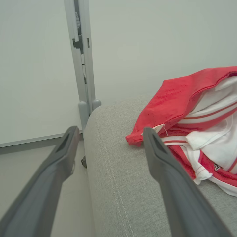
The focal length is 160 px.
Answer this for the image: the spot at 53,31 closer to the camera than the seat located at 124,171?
No

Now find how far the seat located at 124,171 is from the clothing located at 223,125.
16.7 centimeters

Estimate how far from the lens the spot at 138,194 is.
24.0 centimeters

